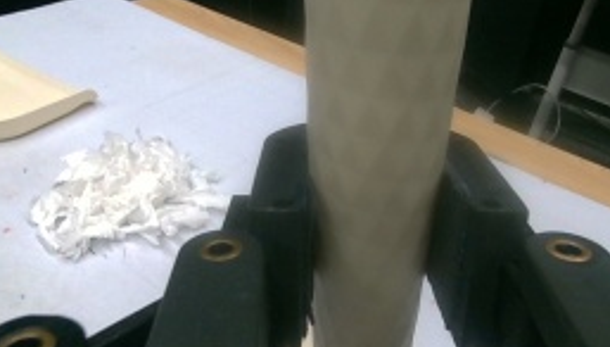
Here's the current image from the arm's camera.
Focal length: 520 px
The spot at pixel x=252, y=1 lies at roughly 156.3 centimetres from the camera.
From the spot at pixel x=252, y=1 to the spot at pixel x=509, y=41 it is 87.7 centimetres.
The Euclidean distance from the spot at pixel x=492, y=234 to the spot at pixel x=81, y=226 measures 31.5 centimetres.
Measured from the camera, the spot at pixel x=513, y=93 is 176.7 centimetres away.
